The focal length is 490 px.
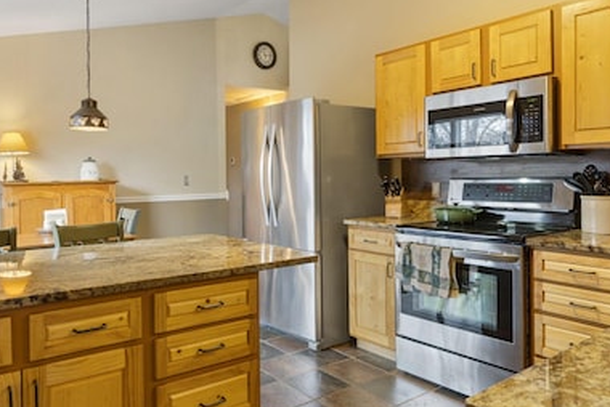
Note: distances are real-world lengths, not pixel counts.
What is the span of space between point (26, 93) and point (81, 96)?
2.03 feet

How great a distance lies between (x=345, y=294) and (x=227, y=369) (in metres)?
2.05

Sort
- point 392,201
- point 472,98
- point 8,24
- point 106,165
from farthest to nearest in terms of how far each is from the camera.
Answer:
point 106,165, point 8,24, point 392,201, point 472,98

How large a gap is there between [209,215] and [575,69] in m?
4.71

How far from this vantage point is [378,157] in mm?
3920

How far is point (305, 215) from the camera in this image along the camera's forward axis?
143 inches

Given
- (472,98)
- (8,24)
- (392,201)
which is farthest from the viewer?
(8,24)

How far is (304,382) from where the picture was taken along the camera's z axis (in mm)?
3073

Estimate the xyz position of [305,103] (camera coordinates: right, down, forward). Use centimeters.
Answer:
(-1, -73, 355)

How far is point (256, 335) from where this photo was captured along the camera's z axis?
1921mm

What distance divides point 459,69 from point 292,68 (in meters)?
2.19

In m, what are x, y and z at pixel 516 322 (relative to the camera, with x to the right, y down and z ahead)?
(1.06, 0.60, 2.69)

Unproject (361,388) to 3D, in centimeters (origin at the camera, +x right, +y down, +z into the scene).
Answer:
(32, 109, 301)

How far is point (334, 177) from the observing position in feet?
12.0

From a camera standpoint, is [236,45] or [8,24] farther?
[236,45]

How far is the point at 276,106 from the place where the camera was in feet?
12.4

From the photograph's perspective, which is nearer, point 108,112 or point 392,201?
point 392,201

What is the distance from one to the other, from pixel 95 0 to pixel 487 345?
4.51 meters

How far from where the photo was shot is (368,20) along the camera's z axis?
4.16m

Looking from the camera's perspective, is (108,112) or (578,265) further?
(108,112)

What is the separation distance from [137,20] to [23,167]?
2.26m

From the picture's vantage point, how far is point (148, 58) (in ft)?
19.8

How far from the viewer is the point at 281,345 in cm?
374
